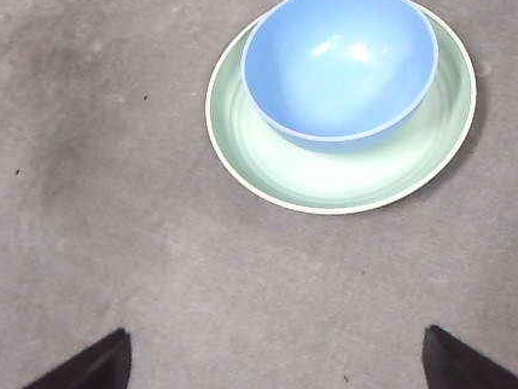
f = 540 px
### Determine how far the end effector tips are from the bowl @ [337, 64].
~36.0 centimetres

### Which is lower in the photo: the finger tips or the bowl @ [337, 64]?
the finger tips

